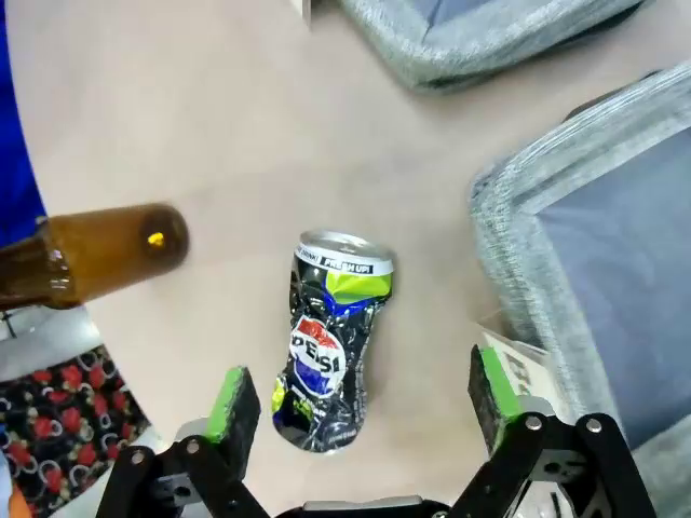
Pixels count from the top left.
Input: The point at 528,236 and the point at 105,163: which is further from the camera?
Output: That would be the point at 105,163.
Input: In this picture, how far from the camera is the point at 360,375?
Output: Looks like 0.230 metres.
Input: Find the distance between the point at 674,307 and the dented black can seen at 329,344.
Output: It's about 0.236 metres.
Input: Has the point at 127,58 got more than 0.63 metres of space between it and the camera?
Output: no
Input: Distance of the dented black can seen at 329,344 from the lens?
Output: Roughly 0.213 metres from the viewpoint.
Input: What is the Euclidean distance between the point at 432,57 and the point at 528,236?
Output: 0.124 metres
